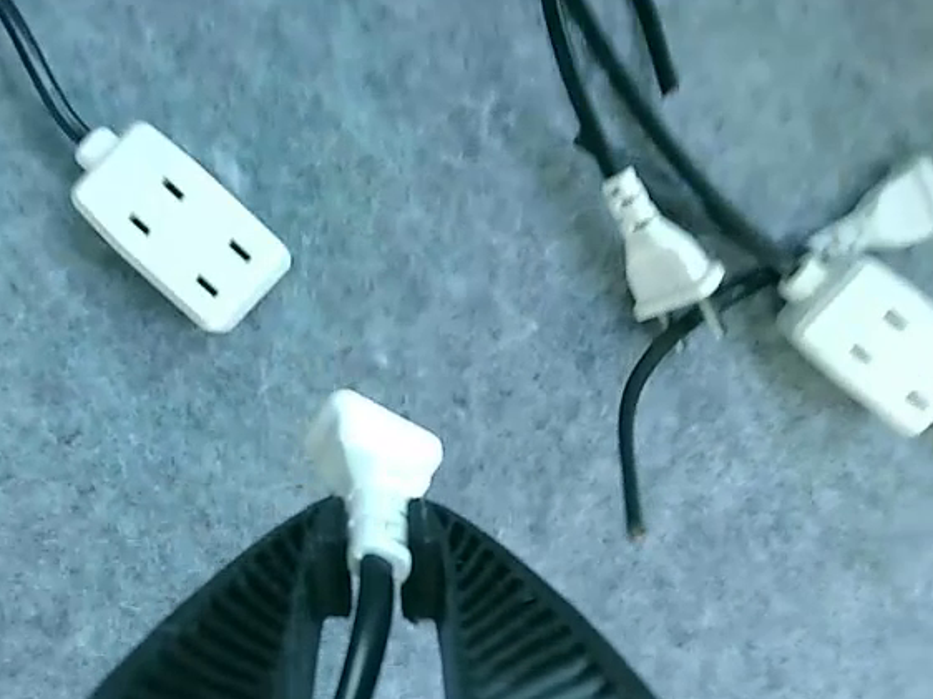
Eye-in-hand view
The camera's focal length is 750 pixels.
If the held plug at (372, 449) were put where the straight plug at (661, 261) is and the straight plug at (661, 261) where the held plug at (372, 449) is, would the straight plug at (661, 261) be moving toward the camera?
Answer: yes
Mirror the photo across its vertical centre line. From the corded outlet, which way is the held plug at (372, 449) now, left or right?
Answer: left
Reading the picture downward from its upper edge, which comes last, the held plug at (372, 449) or the corded outlet?
Answer: the held plug
Looking from the camera, where would a wedge on the held plug at (372, 449) stop it from drifting sideways into the corded outlet, left or right?
Answer: left
Does the held plug at (372, 449) fail to be nearer the camera than the straight plug at (661, 261)?
Answer: no
